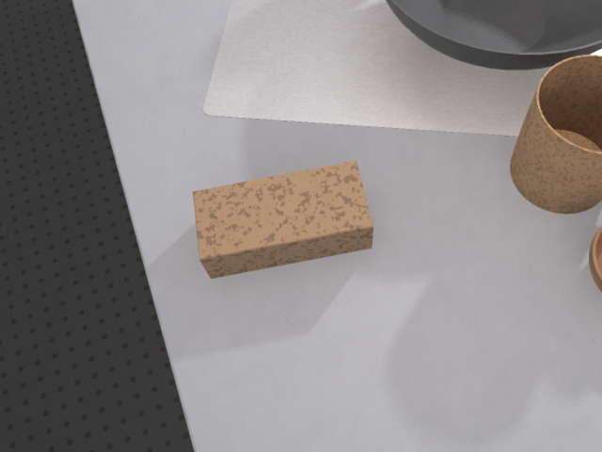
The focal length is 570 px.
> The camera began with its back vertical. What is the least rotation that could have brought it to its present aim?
63 degrees.
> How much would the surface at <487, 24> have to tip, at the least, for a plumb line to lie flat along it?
90 degrees.
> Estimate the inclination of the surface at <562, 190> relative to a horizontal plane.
87 degrees.
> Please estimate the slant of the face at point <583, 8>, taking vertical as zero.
52 degrees.
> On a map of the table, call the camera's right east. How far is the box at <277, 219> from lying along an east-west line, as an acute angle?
10 degrees.
